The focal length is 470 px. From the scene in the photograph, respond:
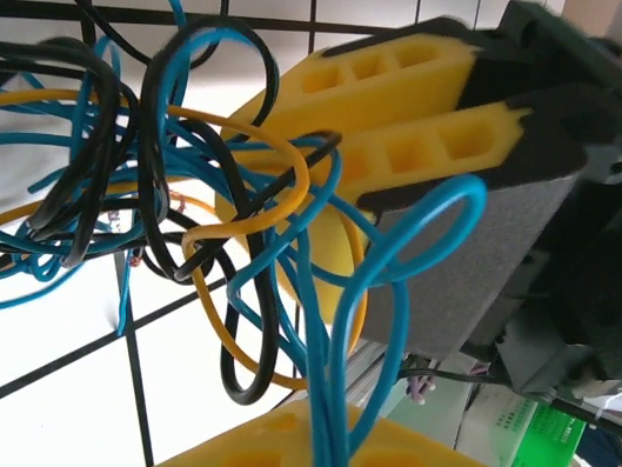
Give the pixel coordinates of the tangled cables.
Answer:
[153, 182]

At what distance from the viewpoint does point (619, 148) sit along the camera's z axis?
0.085 m

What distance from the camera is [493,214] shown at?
0.272ft

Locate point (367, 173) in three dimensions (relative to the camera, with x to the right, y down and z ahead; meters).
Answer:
(0.011, -0.011, 0.090)

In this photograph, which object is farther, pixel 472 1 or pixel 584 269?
pixel 472 1

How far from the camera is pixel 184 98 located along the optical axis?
156 millimetres

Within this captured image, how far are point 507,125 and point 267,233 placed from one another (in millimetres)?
51

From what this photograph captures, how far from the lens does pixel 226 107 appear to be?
0.564ft

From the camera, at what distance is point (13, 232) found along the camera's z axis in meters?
0.122

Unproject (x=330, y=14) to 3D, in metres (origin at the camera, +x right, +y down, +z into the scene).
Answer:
(0.009, -0.095, 0.206)

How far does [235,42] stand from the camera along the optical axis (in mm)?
168

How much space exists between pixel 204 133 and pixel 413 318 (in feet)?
0.194

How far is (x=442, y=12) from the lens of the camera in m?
0.296

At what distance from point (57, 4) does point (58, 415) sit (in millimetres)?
123

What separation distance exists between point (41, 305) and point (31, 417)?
0.038m

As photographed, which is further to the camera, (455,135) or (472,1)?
(472,1)

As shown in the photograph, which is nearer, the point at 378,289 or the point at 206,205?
the point at 378,289

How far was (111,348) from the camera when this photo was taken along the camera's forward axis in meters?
0.159
